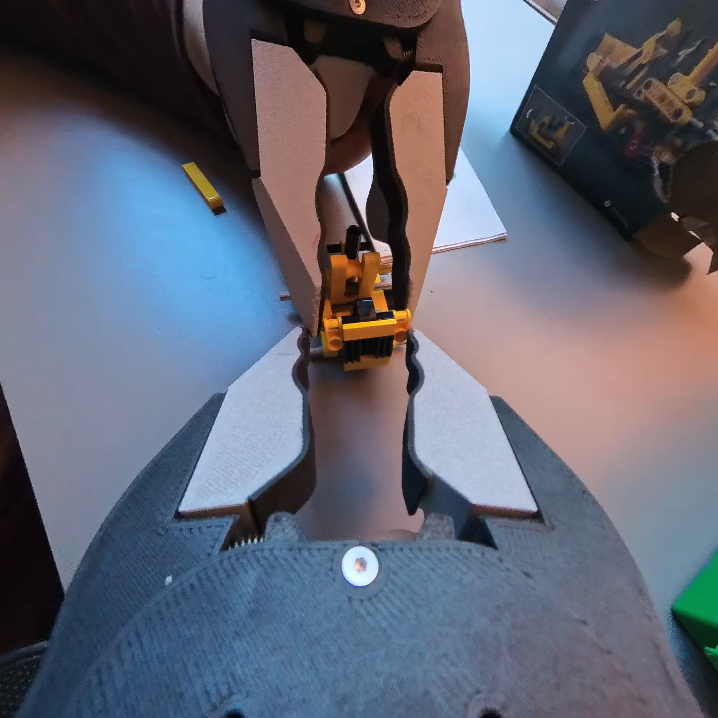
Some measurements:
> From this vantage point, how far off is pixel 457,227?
22 cm, roughly.
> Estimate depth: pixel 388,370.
Estimated at 17 cm.
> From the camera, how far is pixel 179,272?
Its depth is about 18 cm.
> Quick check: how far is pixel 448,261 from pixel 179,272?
17 cm or so.
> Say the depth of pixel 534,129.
Depth: 25 cm.
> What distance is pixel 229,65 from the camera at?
That's 10 cm.
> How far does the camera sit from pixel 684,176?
That's 19 cm.
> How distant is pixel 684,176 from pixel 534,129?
I get 11 cm.
